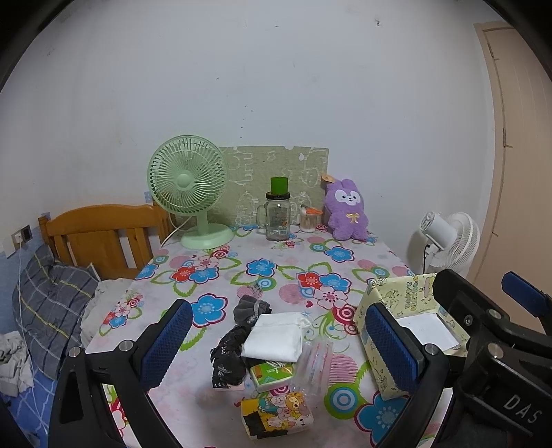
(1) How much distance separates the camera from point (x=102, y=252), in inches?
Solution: 28.5 in
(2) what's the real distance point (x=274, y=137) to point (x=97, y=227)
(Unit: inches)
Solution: 32.6 in
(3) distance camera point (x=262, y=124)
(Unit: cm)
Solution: 63.3 cm
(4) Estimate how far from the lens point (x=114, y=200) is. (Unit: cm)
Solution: 67.3 cm
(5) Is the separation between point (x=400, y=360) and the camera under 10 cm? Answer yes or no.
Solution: Yes
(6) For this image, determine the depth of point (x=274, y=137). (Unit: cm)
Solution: 65.5 cm
